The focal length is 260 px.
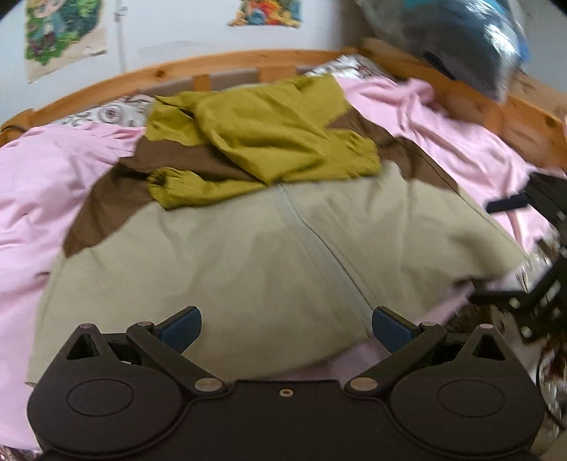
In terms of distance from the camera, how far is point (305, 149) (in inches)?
15.72

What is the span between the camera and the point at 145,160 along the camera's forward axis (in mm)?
374

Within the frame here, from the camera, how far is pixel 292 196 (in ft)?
1.193

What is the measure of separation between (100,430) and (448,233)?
0.350m

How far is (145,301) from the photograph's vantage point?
207mm

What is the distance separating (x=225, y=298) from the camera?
0.215 m

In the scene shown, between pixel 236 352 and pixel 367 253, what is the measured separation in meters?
0.156

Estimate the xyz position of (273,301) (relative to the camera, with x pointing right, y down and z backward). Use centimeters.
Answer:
(-1.0, 4.7, -21.3)

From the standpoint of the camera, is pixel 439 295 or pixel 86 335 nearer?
pixel 86 335

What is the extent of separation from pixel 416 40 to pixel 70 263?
795 mm

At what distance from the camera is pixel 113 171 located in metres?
0.339

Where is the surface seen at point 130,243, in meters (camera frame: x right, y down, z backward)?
(-0.170, 0.000, -0.253)

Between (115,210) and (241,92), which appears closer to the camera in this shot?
(115,210)

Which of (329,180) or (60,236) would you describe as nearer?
(60,236)

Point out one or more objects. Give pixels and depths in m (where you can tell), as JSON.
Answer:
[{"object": "pink sheet", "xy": [43, 177]}, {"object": "brown band", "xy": [177, 155]}, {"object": "wooden headboard rail", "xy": [227, 63], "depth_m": 0.581}]

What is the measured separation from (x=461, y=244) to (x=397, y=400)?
10.98 inches

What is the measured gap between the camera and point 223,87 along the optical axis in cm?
64.1

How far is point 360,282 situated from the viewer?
226 millimetres
